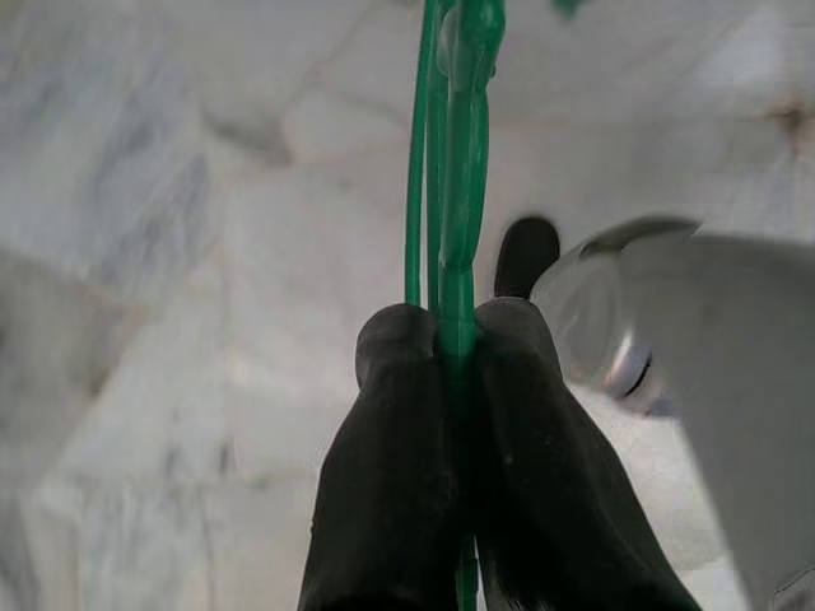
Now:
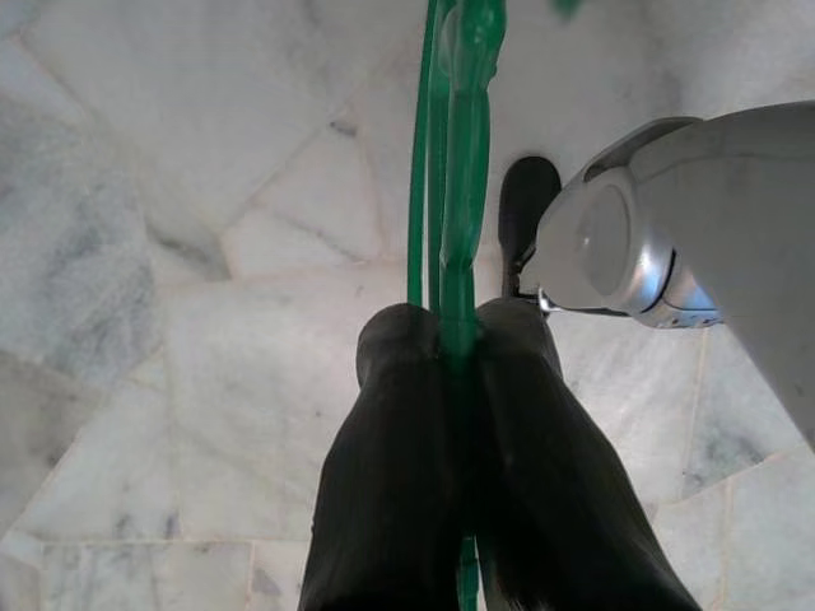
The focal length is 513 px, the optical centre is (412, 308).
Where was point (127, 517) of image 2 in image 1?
[177, 451]
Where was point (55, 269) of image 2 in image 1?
[104, 169]
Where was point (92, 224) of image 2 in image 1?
[144, 117]
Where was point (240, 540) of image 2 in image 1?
[302, 468]
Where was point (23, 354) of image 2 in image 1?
[67, 267]
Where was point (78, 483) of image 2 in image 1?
[122, 413]
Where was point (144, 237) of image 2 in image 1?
[199, 126]
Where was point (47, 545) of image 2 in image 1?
[87, 491]
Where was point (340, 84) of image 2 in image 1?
out of view
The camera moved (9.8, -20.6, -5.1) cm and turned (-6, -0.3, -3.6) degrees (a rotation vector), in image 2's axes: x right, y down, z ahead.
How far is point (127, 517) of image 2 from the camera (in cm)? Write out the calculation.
Same point in image 1: (177, 451)
Lens distortion: small
Without the rotation = (177, 451) rotated by (6, 0.3, 3.6) degrees = (179, 380)
Disparity in y = 380 − 517 = -137 px
Pixels from centre = 380 − 308 = 72 px
Depth = (focal length × move down − pixels from centre × move ahead) ÷ disparity = (513 × (-20.6) − 72 × (-5.1)) ÷ (-137) = (-10567.8 − (-367.2)) ÷ (-137) = -10200.6 ÷ (-137) = 74.5 cm
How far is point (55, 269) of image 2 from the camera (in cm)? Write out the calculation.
Same point in image 1: (104, 169)
Lens distortion: small
Without the rotation = (104, 169) rotated by (6, 0.3, 3.6) degrees = (108, 90)
Disparity in y = 90 − 269 = -179 px
Pixels from centre = 90 − 308 = -218 px
Depth = (focal length × move down − pixels from centre × move ahead) ÷ disparity = (513 × (-20.6) − (-218) × (-5.1)) ÷ (-179) = (-10567.8 − 1111.8) ÷ (-179) = -11679.6 ÷ (-179) = 65.2 cm
